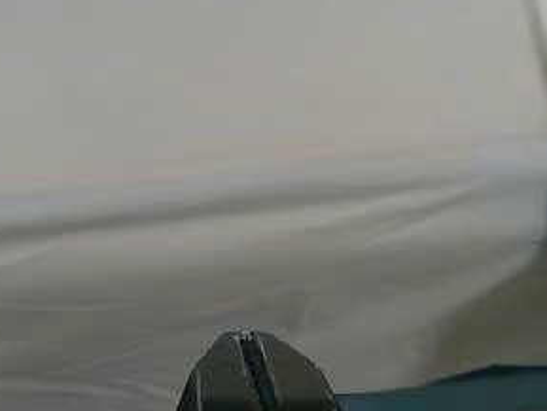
Question: From the viewpoint of this shot, is the surface at (84, 254) under 20 centimetres away? Return a boolean.
Answer: false

Question: The surface at (72, 194) — depth (centimetres)? A rough figure will do. Don't use digits.
Answer: thirty-three centimetres

Question: Depth estimate for the surface at (89, 374), please. Answer in centimetres. A rough figure will do. Don't use digits.
Answer: forty-two centimetres

Question: Estimate the distance that separates the surface at (337, 220) and the surface at (379, 148). Answer in centimetres. A rough figure will do. Don't use digits.
Answer: four centimetres

Question: Range to the surface at (379, 148) (centimetres)? A rough figure will do. Don't use digits.
Answer: thirty-six centimetres

